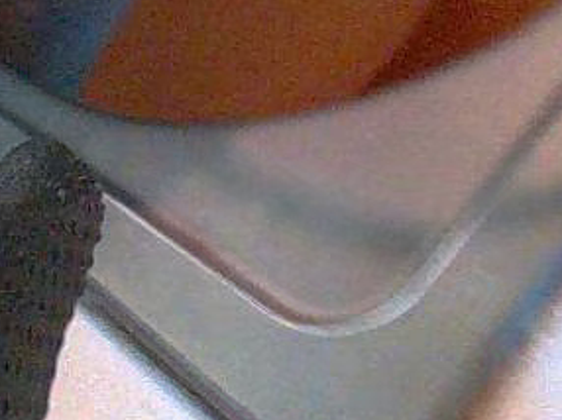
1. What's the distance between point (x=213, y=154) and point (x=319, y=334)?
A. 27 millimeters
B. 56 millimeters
B. 56 millimeters
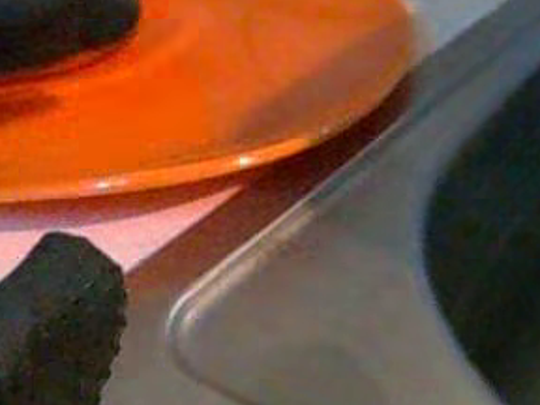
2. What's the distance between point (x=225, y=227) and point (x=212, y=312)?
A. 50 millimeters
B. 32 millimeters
B. 32 millimeters
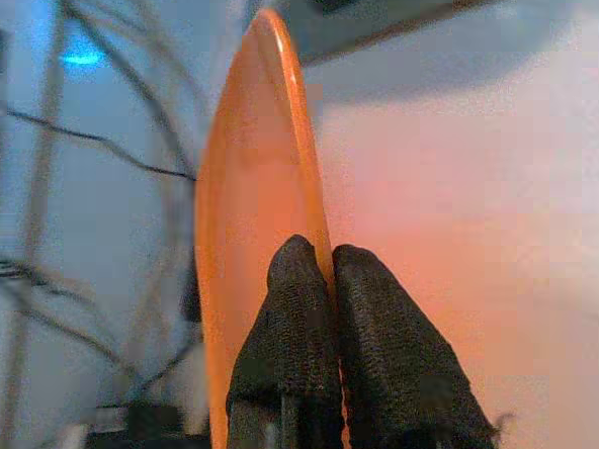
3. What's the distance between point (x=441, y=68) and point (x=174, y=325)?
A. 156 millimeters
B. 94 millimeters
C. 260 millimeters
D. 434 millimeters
D. 434 millimeters
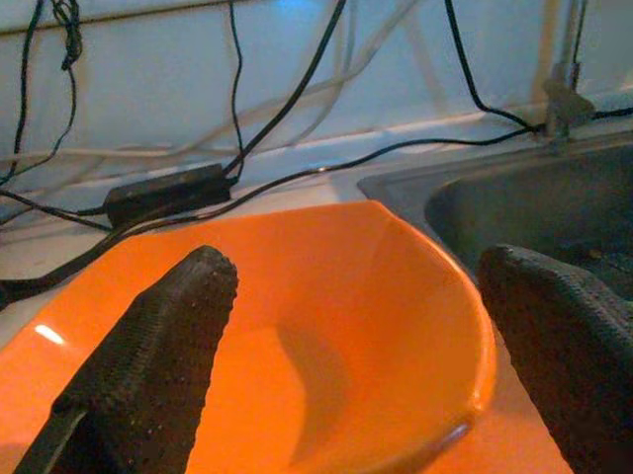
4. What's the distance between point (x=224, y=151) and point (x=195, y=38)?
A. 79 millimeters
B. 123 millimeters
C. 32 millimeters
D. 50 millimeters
B. 123 millimeters
